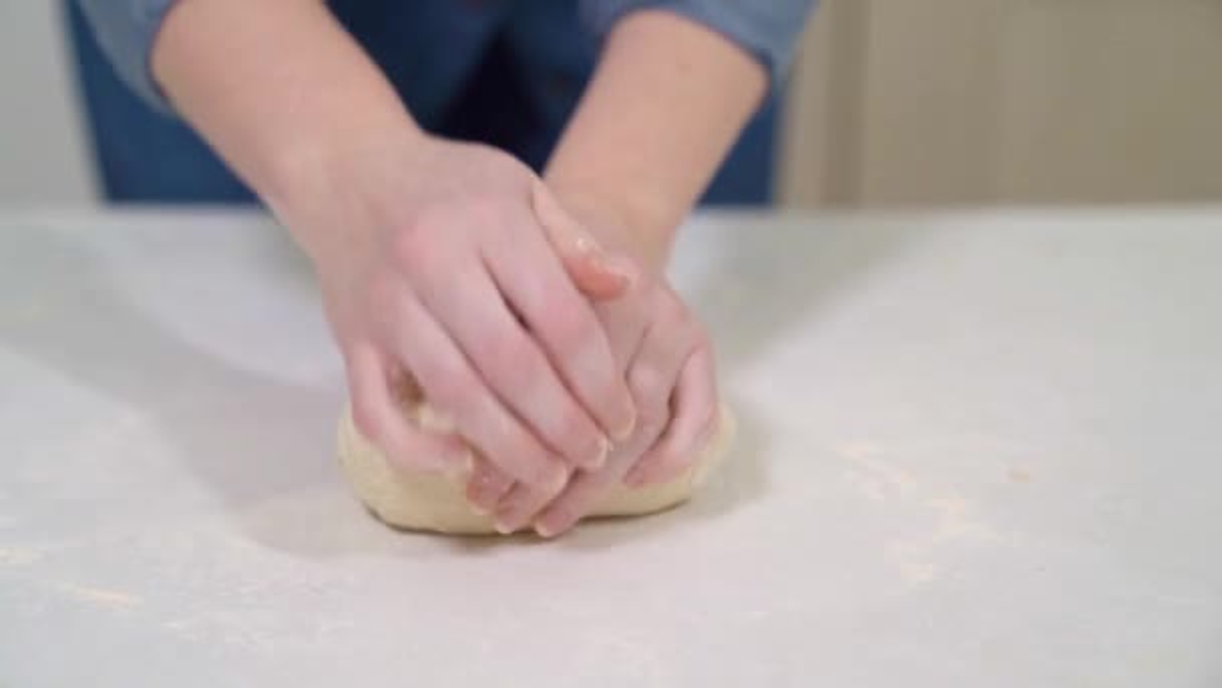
Estimate the physical length of the dough from the picture. (in cm)
Answer: about 16.5 cm
I'd like the distance from the camera to the dough. (in cm)
Answer: about 89.2 cm
